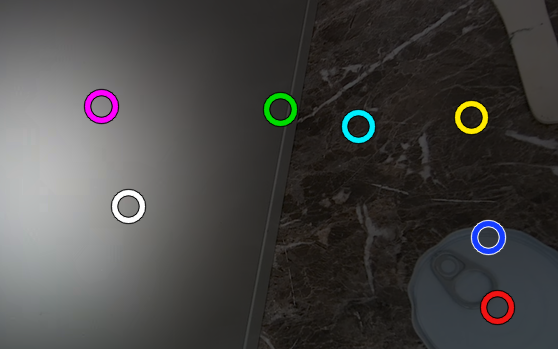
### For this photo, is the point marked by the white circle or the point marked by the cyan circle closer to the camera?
The point marked by the white circle

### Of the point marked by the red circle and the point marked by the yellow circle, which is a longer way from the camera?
The point marked by the yellow circle

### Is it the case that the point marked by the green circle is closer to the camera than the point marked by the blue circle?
No

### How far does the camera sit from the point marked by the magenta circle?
About 17.7 cm

